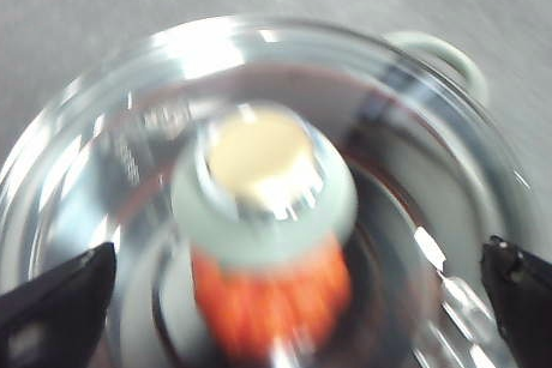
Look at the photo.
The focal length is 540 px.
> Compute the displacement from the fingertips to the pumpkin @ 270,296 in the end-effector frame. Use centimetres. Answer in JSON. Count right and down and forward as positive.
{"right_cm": -1.5, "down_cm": 8.7, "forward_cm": 10.4}
